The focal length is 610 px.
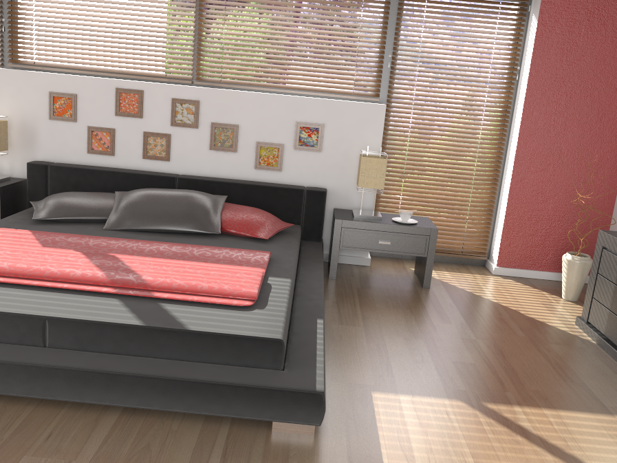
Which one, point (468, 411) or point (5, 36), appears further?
point (5, 36)

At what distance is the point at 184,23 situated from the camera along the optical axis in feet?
14.9

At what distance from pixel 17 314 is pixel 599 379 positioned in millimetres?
2664

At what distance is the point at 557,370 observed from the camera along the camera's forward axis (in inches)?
121

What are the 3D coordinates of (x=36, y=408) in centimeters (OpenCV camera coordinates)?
(-102, 66, 227)

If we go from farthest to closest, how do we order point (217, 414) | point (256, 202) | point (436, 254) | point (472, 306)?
1. point (436, 254)
2. point (256, 202)
3. point (472, 306)
4. point (217, 414)

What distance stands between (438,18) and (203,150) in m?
1.98

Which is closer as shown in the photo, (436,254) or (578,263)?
(578,263)

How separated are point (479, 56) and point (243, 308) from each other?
2976mm

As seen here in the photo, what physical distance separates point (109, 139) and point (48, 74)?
619 mm

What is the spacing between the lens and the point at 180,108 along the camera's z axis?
14.4ft

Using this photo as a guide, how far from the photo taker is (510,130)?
470 cm

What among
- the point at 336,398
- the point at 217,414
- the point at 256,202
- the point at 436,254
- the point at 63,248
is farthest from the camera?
the point at 436,254

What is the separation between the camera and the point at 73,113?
4.42m

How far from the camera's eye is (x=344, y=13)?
4510 mm

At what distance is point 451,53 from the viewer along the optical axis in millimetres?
4559

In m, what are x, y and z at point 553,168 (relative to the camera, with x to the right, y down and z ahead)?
(1.82, -0.47, 4.55)

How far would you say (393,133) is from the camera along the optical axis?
4696 millimetres

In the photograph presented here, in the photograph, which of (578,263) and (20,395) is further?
(578,263)

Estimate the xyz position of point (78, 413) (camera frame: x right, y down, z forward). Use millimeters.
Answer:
(-856, 677, 2258)

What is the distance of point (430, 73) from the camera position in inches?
183

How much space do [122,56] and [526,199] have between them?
3.24 meters

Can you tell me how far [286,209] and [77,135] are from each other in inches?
64.5
